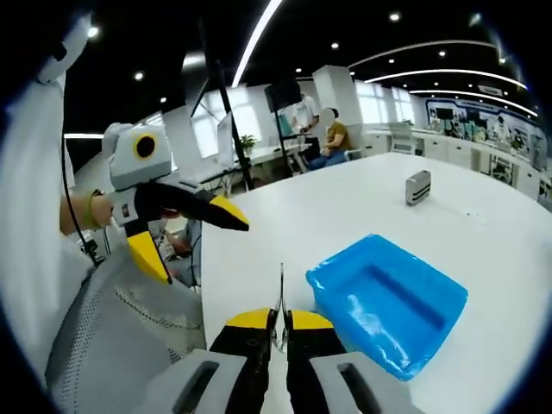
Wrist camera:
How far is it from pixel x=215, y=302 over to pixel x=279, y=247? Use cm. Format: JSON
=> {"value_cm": 16.2}
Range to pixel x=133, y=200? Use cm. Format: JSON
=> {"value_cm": 13.8}
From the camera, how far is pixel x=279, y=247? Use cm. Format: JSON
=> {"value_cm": 35.5}
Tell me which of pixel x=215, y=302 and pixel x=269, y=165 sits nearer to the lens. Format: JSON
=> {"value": "pixel x=215, y=302"}
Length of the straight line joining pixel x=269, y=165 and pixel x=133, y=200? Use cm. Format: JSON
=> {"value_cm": 267.6}
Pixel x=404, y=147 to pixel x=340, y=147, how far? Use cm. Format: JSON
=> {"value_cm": 119.0}
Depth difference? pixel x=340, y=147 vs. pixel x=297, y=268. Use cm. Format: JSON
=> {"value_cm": 168.7}
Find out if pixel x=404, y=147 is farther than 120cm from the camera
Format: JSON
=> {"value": true}
